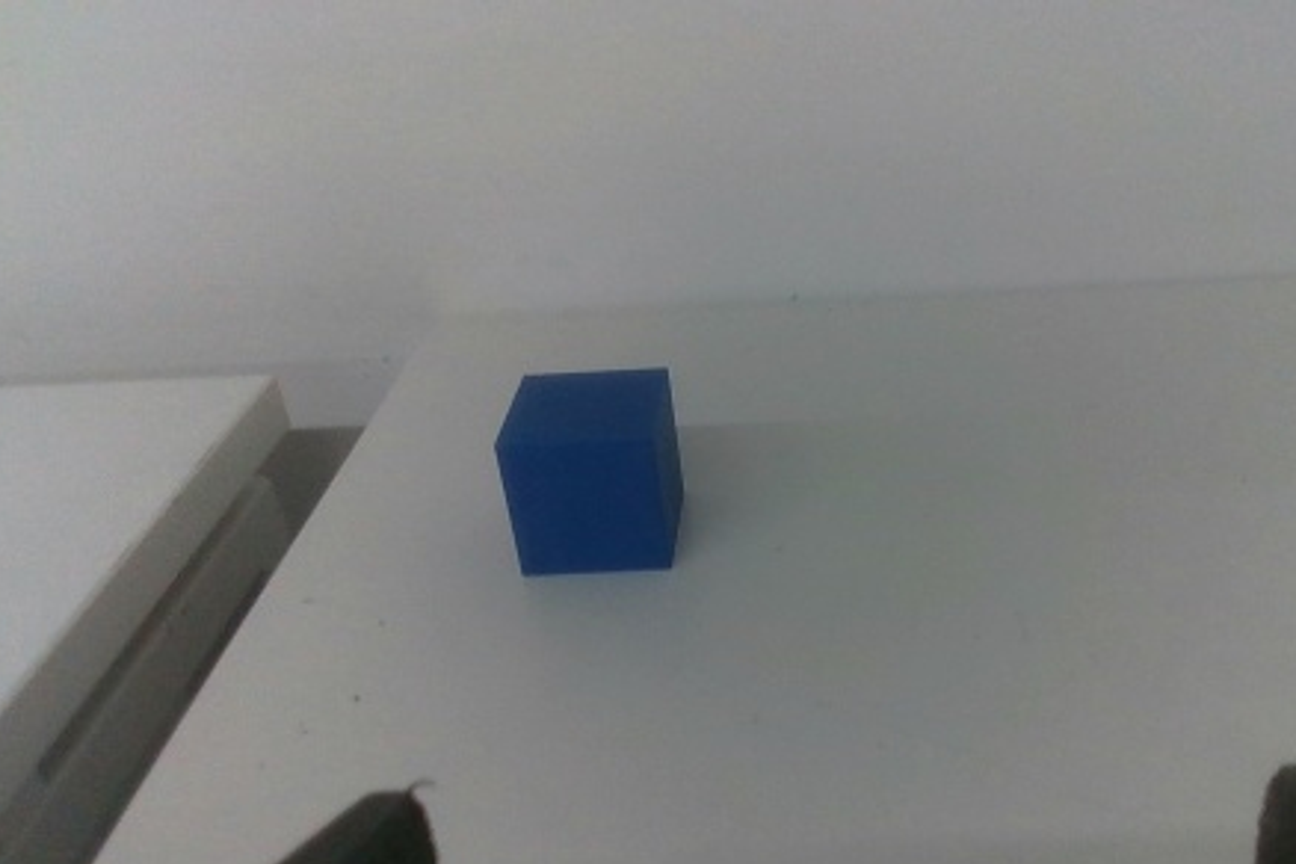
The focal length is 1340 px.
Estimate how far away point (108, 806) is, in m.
0.418
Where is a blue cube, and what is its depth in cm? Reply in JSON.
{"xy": [584, 442], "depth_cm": 40.5}
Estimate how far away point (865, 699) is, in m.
0.377
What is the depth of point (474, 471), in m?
0.503
